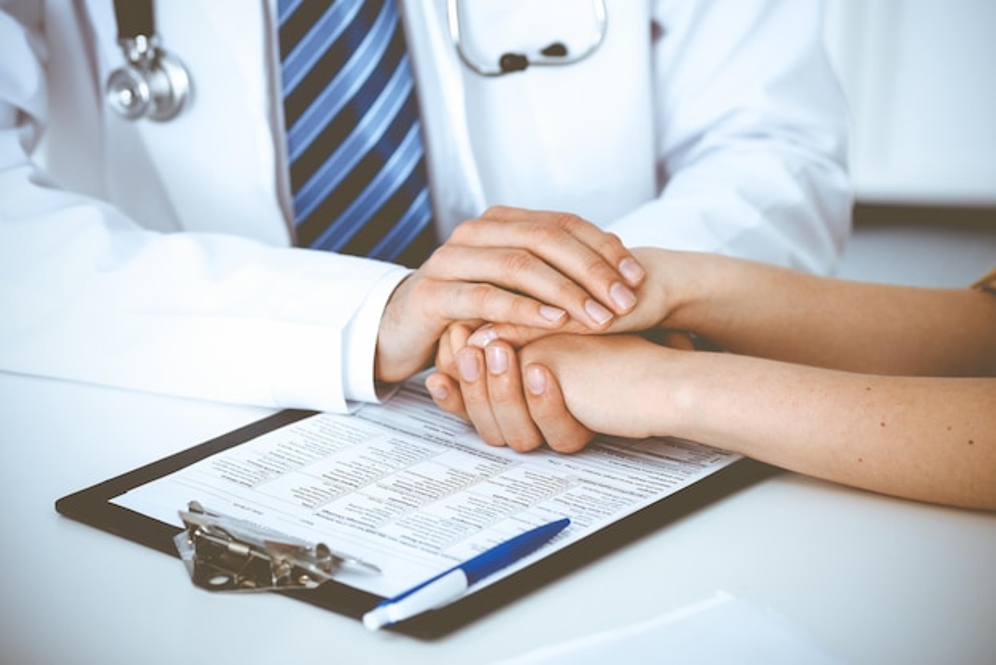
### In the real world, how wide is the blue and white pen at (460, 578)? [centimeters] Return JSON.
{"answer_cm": 1.0}

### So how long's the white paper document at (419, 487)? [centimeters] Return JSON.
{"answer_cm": 29.0}

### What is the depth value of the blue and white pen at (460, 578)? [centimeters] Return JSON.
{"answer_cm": 60.1}

